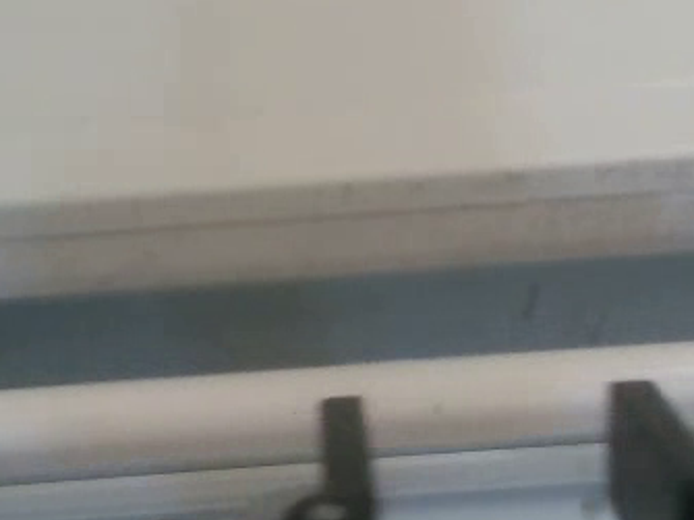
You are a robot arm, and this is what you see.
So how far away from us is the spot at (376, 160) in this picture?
The camera sees the spot at (376, 160) at a depth of 30.3 cm.
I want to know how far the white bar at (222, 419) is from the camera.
The white bar at (222, 419) sits 29.4 cm from the camera.
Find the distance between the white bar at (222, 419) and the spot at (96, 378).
distance from the white bar at (222, 419) to the spot at (96, 378) is roughly 29.8 cm
